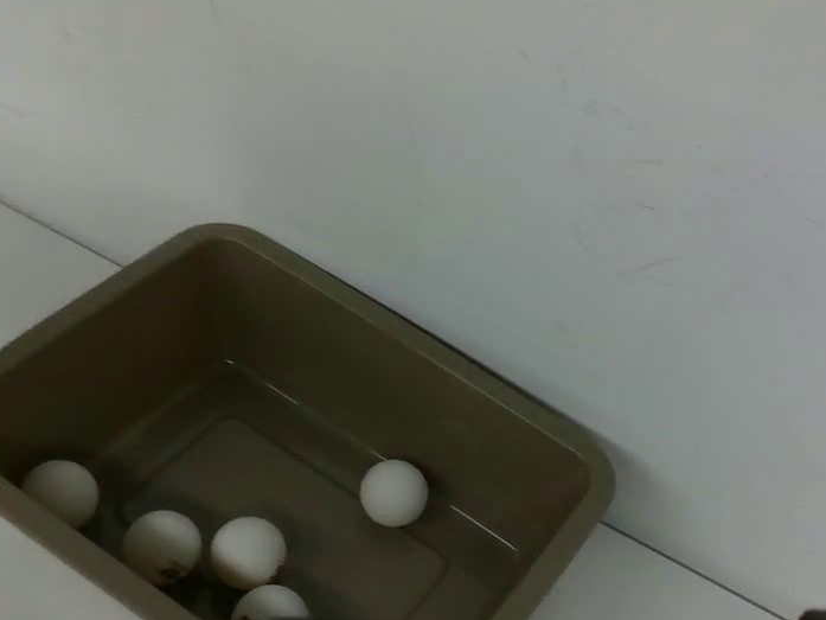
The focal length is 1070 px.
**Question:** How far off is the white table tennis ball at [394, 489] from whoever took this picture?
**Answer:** roughly 63.8 cm

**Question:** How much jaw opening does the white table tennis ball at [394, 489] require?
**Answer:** roughly 4.0 cm

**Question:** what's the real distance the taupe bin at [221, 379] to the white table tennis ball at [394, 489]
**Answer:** roughly 15.7 cm

